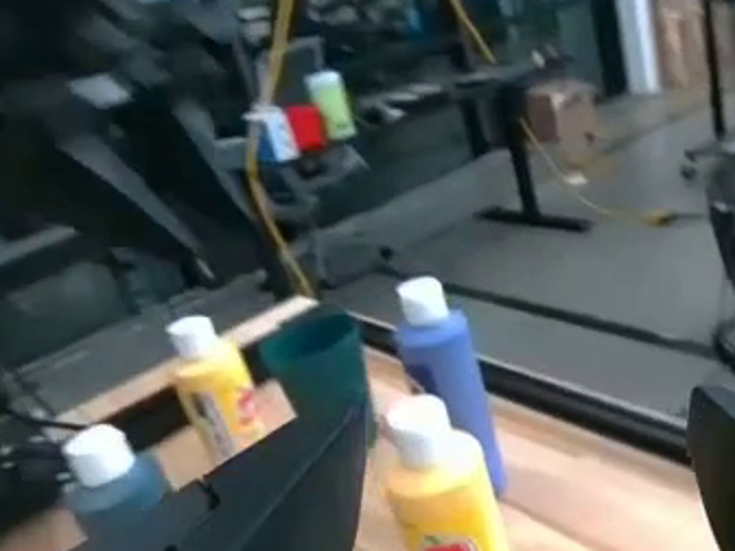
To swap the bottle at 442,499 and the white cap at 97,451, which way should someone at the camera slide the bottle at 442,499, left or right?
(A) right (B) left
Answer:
B
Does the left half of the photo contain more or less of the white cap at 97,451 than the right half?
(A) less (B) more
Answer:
B
